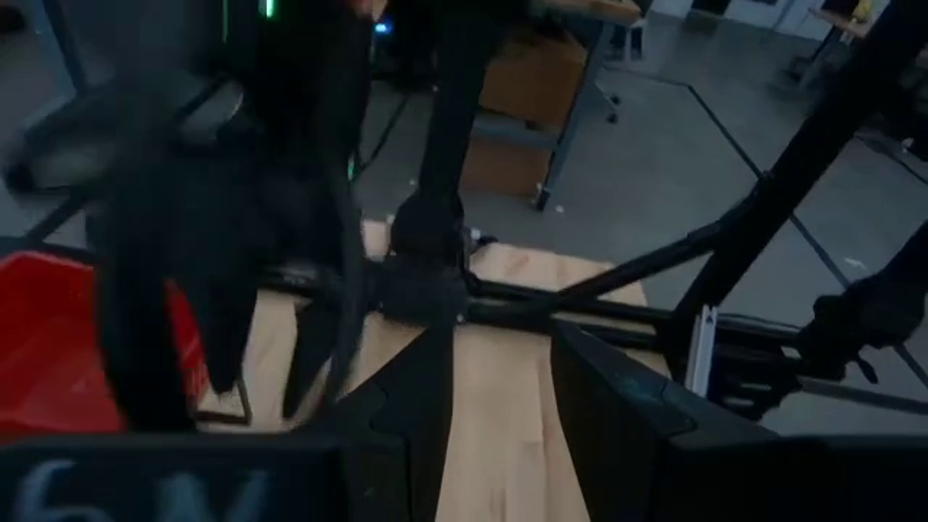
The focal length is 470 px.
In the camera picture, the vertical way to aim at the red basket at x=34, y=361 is down.
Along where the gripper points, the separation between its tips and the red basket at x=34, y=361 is 22 centimeters.
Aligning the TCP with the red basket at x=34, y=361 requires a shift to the left.
